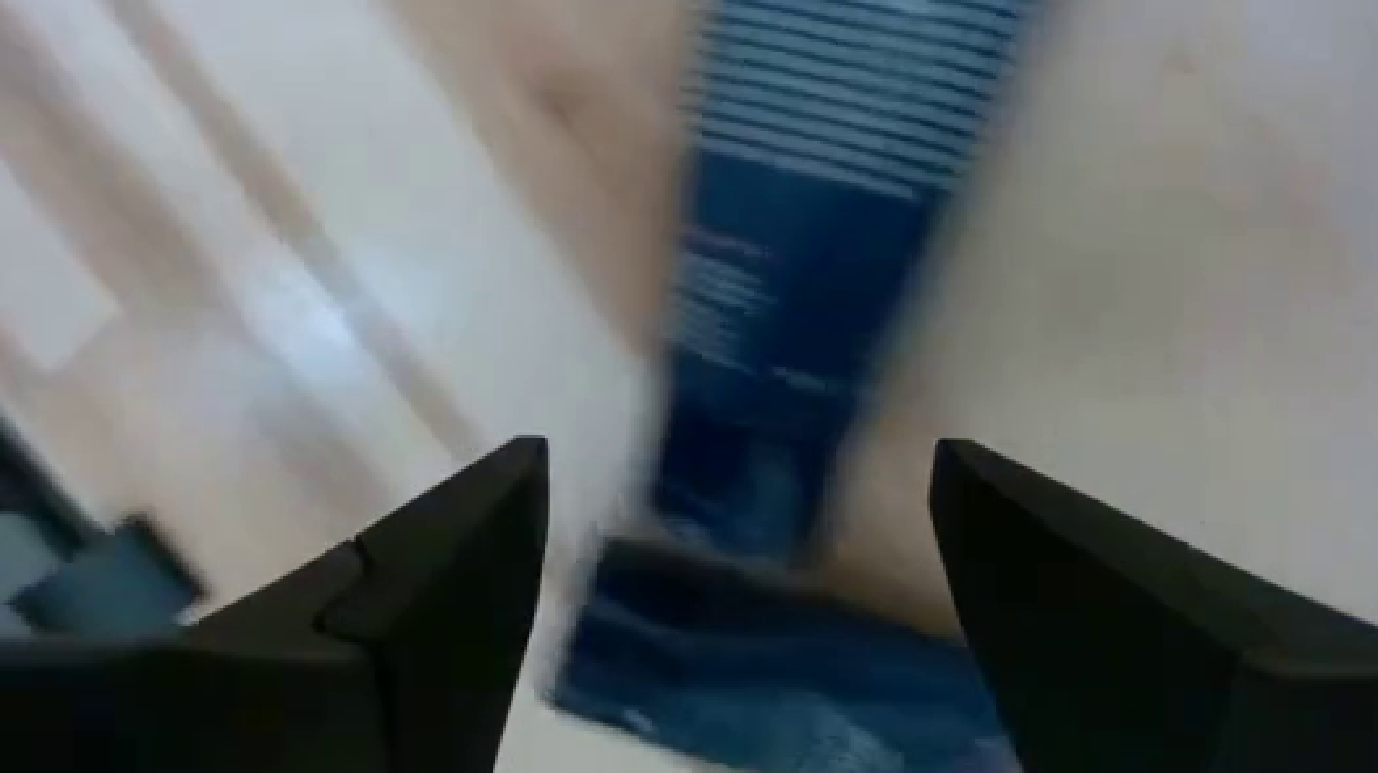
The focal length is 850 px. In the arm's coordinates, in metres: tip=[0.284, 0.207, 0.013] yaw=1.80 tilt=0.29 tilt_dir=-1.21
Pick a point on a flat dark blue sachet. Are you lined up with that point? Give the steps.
Flat dark blue sachet: at (871, 142)
Where the gripper would land: (751, 447)
Offset right in the picture ~ 0.011 m
Offset up in the picture ~ 0.040 m
Picture right, in the arm's axes = (cos(yaw), sin(yaw)) = (cos(1.80), sin(1.80)) = (-0.227, 0.974)
Picture up, in the arm's axes = (-sin(yaw), cos(yaw)) = (-0.974, -0.227)
Move = offset right * picture right + offset up * picture up = 0.011 * (-0.227, 0.974) + 0.040 * (-0.974, -0.227) = (-0.041, 0.002) m
New position = tip + move = (0.284, 0.207) + (-0.041, 0.002) = (0.243, 0.209) m
Distance to move = sqrt((-0.041)**2 + 0.002**2) = 0.041 m
Lined up (within 0.02 m)? 0.041 >= 0.02, so no
